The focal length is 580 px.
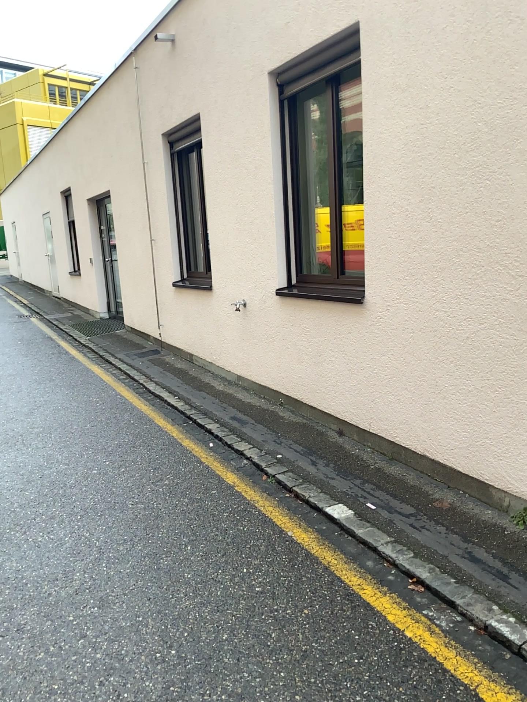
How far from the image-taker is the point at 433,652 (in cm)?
218

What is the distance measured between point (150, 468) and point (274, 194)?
7.72 feet

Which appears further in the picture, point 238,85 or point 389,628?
point 238,85

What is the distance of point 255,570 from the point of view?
2.74 metres

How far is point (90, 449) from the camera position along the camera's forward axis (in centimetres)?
425

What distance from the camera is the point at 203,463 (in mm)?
4031

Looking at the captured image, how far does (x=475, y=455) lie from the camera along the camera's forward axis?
3244 mm

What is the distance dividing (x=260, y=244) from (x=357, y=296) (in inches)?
47.2

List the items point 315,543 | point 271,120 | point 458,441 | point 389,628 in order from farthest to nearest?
1. point 271,120
2. point 458,441
3. point 315,543
4. point 389,628

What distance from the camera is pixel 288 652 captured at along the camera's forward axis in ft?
7.23

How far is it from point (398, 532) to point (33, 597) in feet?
5.78

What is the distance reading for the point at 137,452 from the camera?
4.22m

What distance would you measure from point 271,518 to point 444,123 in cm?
233

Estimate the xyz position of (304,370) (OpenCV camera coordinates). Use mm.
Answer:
(340, 217, 4688)

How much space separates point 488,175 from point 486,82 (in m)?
0.44

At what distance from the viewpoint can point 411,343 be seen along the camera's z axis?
3.55m

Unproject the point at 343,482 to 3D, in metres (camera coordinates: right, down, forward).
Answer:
(0.50, 0.86, 3.60)

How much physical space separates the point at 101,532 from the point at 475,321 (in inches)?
89.5

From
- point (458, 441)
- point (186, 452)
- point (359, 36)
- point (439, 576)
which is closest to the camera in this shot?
point (439, 576)

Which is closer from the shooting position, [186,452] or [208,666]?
[208,666]

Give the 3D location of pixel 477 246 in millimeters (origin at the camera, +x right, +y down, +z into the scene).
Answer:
(1104, -495, 2992)

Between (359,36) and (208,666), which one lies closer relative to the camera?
(208,666)

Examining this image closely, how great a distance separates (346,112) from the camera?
427 cm
